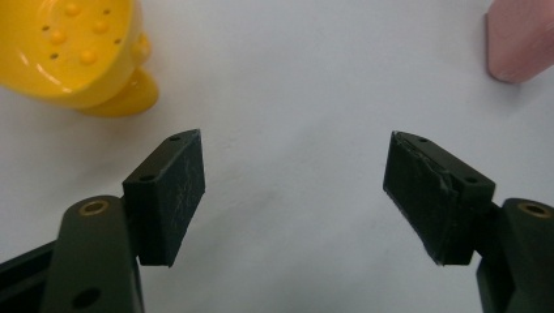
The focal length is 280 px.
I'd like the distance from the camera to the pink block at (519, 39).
18.0 centimeters
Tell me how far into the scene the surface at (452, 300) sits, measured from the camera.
14.3 centimeters
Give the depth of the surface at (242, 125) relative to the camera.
16.7 centimeters
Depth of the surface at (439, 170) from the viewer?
7.9 centimeters
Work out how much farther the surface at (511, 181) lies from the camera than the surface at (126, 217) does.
10.4 centimeters
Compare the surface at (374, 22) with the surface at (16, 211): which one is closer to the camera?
The surface at (16, 211)
